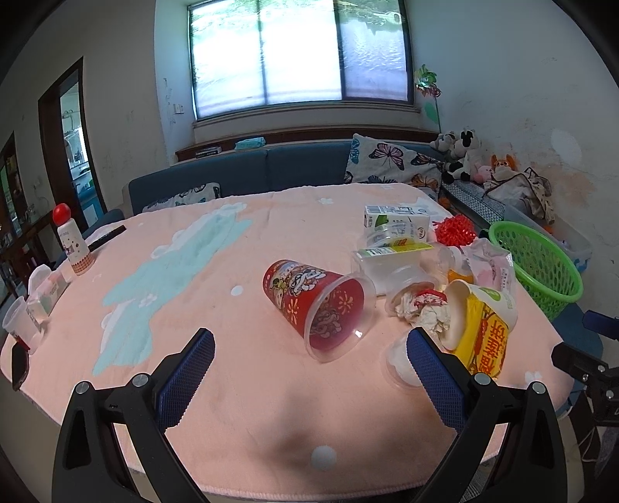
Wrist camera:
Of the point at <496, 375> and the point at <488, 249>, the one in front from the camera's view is the point at <496, 375>.
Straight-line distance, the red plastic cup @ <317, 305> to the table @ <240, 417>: 12.8 centimetres.
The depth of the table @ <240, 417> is 17.9 centimetres.
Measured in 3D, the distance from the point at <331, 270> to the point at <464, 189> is 123.0 centimetres.
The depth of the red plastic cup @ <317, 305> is 19.0 centimetres.
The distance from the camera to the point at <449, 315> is 20.6 centimetres.
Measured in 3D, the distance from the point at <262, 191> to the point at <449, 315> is 134.0 centimetres.
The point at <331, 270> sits 35.3 centimetres from the camera.
